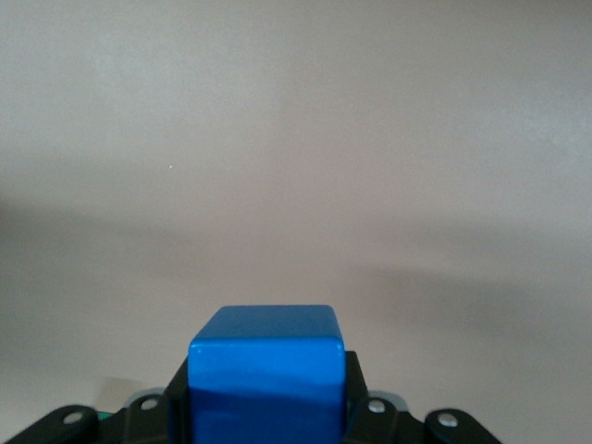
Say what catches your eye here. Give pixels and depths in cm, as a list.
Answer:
- blue block [266, 386]: 12.0 cm

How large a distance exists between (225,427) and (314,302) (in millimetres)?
324

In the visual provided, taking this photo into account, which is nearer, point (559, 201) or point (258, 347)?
point (258, 347)

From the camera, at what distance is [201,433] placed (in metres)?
0.121

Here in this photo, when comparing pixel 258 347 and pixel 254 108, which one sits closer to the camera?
pixel 258 347

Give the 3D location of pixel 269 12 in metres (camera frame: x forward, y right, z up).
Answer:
(0.382, -0.025, 0.204)

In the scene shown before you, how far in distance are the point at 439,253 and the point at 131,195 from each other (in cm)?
34.2

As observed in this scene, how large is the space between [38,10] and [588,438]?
0.767 m

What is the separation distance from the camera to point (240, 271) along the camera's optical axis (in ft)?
1.444

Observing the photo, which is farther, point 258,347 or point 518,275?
point 518,275

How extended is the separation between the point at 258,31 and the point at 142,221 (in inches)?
9.29

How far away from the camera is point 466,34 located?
1.218ft

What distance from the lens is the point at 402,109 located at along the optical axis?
1.280 ft

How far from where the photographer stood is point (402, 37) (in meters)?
0.377

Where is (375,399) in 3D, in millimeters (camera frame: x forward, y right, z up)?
(115, 24, -53)

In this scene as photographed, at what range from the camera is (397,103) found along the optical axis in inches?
15.32

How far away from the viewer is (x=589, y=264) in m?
0.405

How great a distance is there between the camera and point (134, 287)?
456mm
